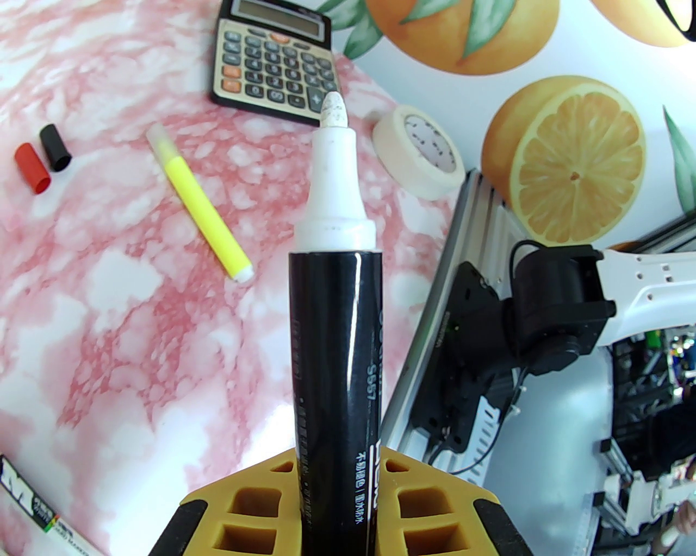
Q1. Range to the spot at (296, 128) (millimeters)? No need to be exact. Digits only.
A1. 321

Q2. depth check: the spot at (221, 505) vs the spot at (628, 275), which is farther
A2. spot at (628, 275)

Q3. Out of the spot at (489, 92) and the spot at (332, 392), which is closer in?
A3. spot at (332, 392)

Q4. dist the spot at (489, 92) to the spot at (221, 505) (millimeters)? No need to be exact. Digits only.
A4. 534

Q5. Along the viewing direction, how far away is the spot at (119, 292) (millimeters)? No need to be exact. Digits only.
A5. 185

